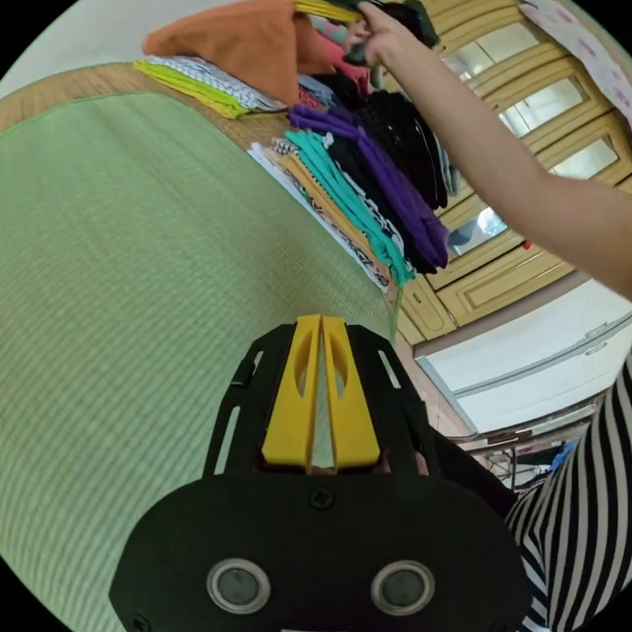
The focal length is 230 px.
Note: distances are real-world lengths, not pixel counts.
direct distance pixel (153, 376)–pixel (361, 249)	368 mm.
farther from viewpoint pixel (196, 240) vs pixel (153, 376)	Pixel (196, 240).
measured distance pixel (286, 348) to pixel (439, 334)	1741 mm.
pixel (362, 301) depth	363 mm.
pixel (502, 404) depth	1678 mm.
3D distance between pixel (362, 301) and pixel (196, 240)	255 mm.
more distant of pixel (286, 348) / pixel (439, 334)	Pixel (439, 334).
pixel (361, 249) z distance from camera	400 mm.
